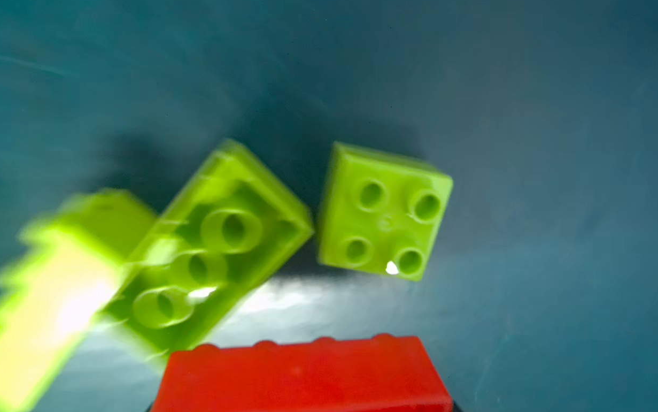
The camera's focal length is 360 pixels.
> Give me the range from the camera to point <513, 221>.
13.9 centimeters.
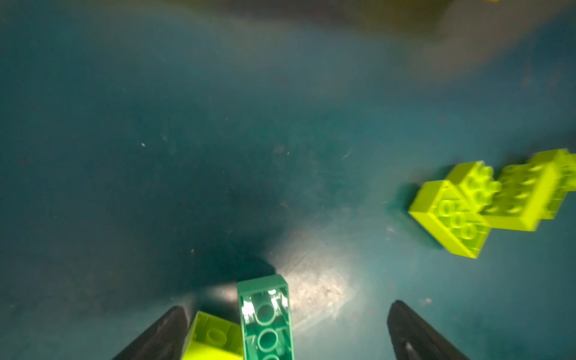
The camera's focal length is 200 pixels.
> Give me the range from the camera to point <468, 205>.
17.4 centimeters.
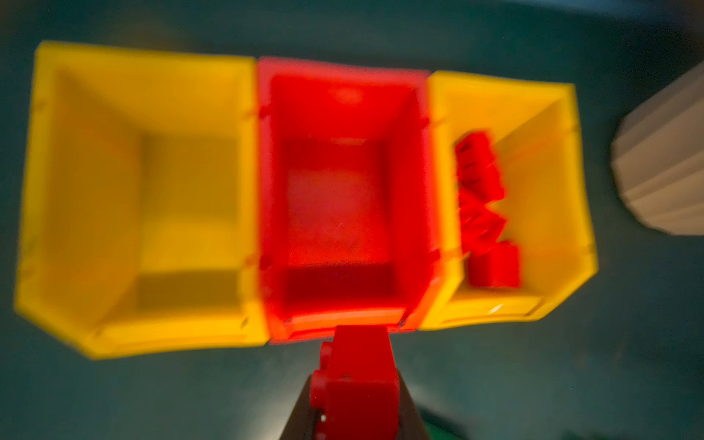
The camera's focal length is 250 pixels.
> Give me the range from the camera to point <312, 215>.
22.9 centimeters.
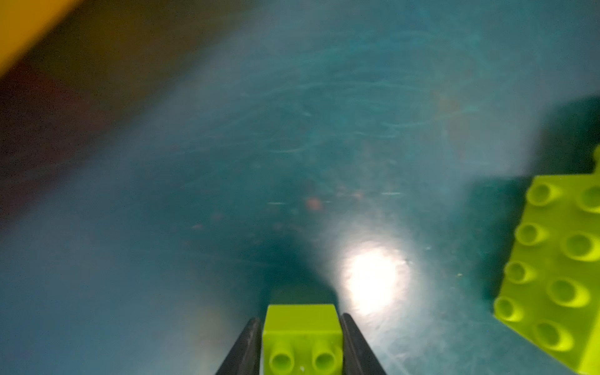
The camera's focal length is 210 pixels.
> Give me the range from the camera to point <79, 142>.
9.0 centimeters.
